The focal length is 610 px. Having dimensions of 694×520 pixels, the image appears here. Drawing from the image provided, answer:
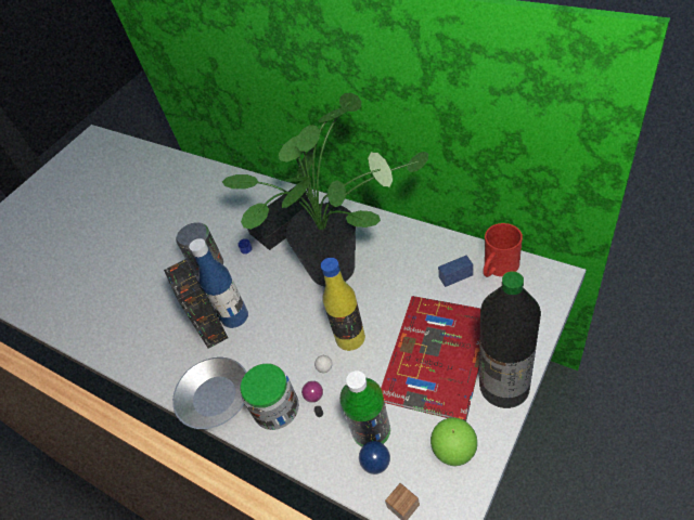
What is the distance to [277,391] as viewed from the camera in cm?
104.2

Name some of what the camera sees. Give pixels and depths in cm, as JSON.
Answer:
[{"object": "bottle", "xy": [364, 410], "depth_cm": 95.4}, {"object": "ball", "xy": [312, 391], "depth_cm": 110.2}]

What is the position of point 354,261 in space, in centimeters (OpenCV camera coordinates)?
(1.5, 0.3, 128.4)

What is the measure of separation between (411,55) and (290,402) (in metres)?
0.822

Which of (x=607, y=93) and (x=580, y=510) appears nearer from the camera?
(x=607, y=93)

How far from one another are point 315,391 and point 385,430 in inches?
5.93

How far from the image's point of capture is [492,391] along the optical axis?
1.034 meters

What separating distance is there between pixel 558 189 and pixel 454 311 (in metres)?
0.480

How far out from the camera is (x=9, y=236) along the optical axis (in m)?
1.571

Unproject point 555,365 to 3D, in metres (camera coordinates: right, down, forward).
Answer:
(0.686, 0.348, 2.002)

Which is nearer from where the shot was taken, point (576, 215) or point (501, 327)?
point (501, 327)

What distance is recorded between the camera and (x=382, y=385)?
1116mm

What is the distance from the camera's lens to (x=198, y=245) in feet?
3.646

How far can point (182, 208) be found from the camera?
1534 millimetres

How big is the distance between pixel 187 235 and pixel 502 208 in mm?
813

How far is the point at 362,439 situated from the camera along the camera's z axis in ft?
3.368

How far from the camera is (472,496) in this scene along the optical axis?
0.977m

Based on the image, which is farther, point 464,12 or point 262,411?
point 464,12
